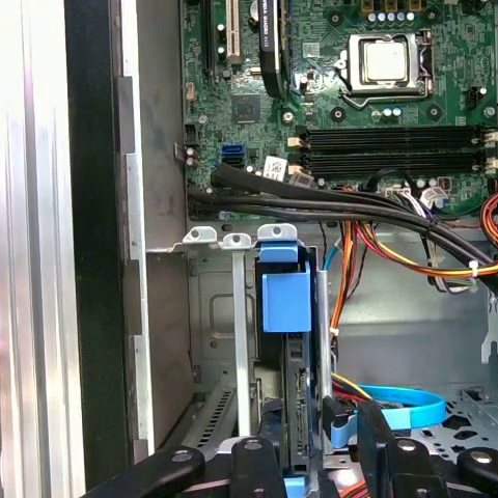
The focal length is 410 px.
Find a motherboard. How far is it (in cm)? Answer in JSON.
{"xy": [312, 93], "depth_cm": 31.9}
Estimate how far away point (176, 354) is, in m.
0.29
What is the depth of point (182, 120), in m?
0.32
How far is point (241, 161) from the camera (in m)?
0.31
